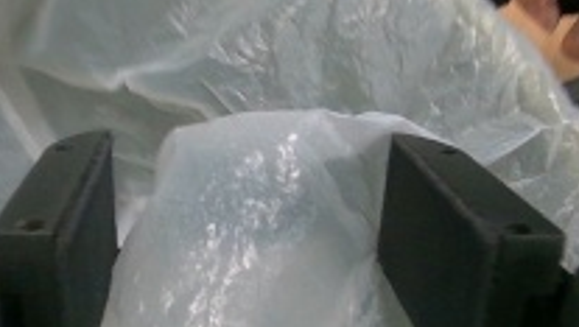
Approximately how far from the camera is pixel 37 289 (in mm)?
73

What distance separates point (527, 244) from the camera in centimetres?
7.9

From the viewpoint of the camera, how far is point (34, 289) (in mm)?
73

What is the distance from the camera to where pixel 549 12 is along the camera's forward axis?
280mm

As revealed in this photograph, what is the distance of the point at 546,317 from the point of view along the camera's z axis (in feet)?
0.269

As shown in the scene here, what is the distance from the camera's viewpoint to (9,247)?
0.072 meters

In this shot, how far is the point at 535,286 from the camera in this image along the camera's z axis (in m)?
0.080

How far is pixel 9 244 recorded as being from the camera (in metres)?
0.072

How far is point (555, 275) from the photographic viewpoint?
80mm
